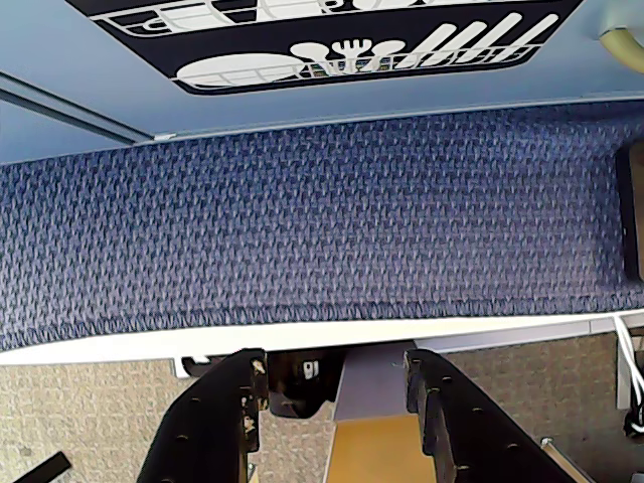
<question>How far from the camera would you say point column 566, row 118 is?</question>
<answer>12.8 inches</answer>
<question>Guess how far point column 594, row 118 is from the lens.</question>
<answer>12.8 inches</answer>
